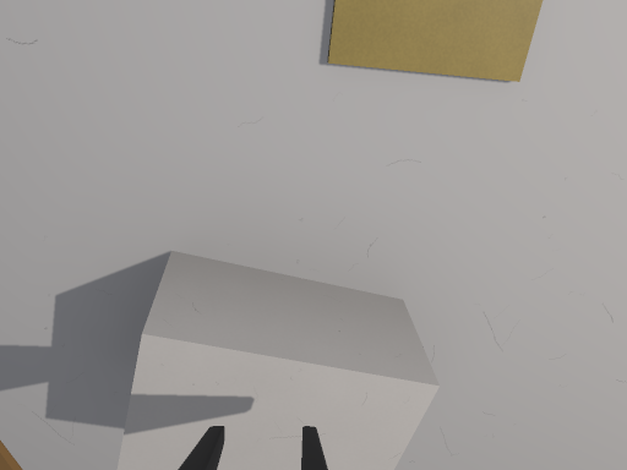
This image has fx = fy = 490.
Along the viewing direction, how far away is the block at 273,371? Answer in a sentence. Judging by eye, the block at 273,371 is 0.121 m from the camera.
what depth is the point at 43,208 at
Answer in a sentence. From the viewpoint of this photo, the point at 43,208 is 0.138 m away.
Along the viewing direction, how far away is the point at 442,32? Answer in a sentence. The distance between the camera and the point at 442,32 comes out to 0.122 m.
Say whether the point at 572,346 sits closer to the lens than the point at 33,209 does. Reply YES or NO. NO
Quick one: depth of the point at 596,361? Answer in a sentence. In this image, the depth of the point at 596,361 is roughly 0.184 m.
